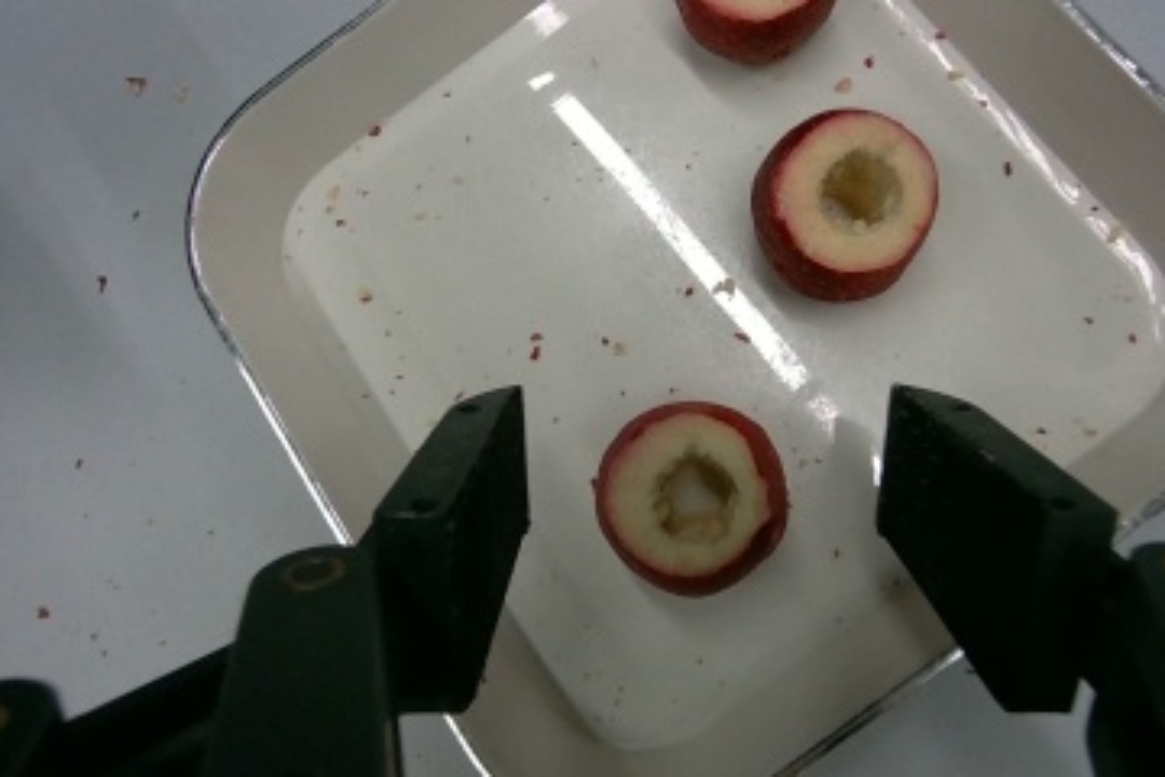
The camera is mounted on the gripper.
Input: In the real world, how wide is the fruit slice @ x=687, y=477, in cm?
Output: About 2.8 cm.
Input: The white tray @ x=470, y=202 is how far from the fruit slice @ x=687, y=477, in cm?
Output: ~7.2 cm
